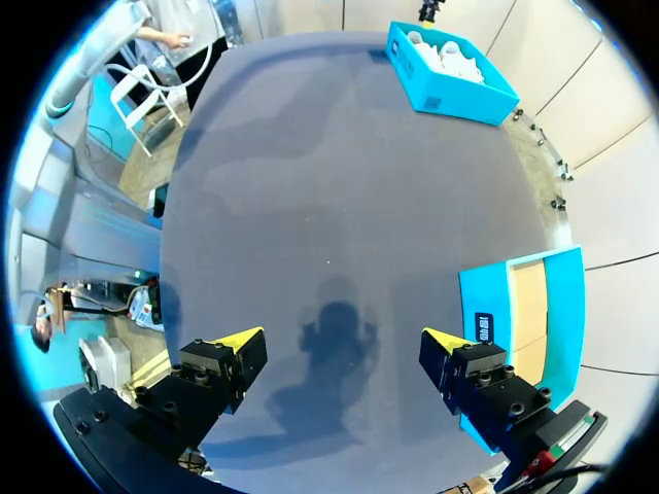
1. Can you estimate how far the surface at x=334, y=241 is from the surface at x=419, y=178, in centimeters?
22.2 cm
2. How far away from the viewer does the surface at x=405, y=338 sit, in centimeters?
36.1 cm
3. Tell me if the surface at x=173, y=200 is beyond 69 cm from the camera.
nope
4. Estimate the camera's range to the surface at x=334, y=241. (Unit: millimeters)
387 mm
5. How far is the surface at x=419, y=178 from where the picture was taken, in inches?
16.3 in
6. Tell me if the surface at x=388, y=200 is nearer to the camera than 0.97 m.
yep
